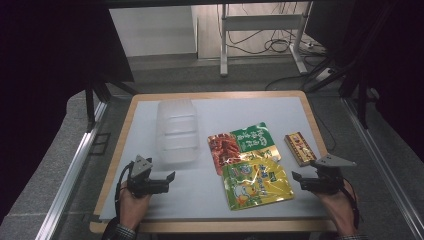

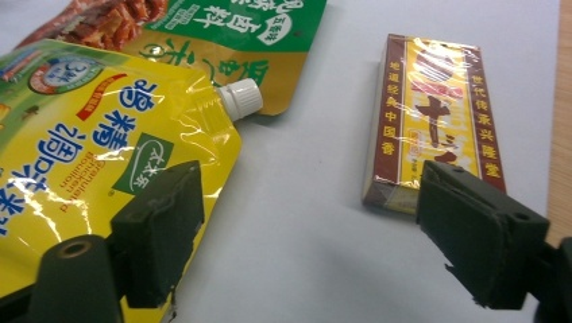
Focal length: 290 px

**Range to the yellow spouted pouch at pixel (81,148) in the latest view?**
About 6.0 inches

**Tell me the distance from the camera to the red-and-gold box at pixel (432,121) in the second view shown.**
About 6.0 inches

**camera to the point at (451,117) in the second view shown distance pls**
About 6.1 inches

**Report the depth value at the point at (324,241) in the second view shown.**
About 5.7 inches

